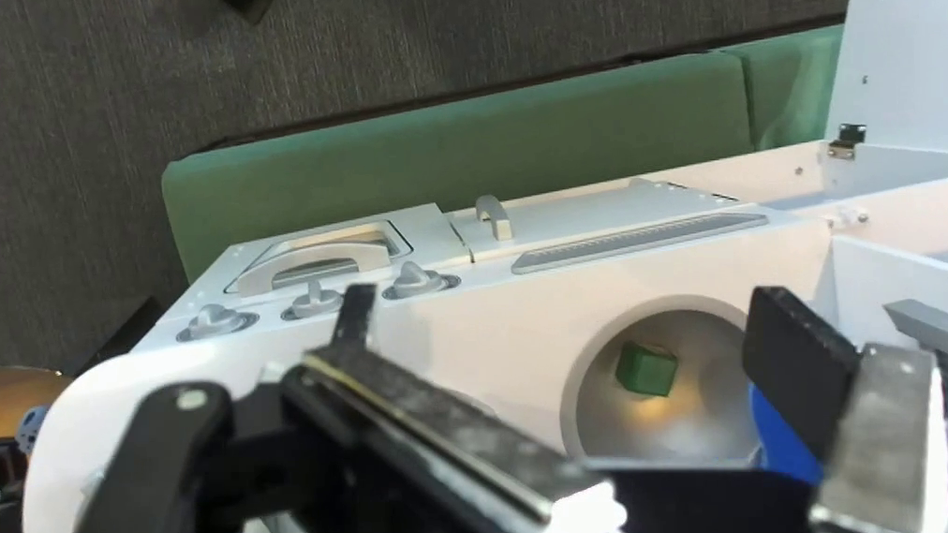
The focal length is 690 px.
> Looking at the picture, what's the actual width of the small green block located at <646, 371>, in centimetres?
My estimate is 4.3 cm.
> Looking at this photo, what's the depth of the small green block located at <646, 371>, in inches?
Roughly 18.9 in from the viewpoint.
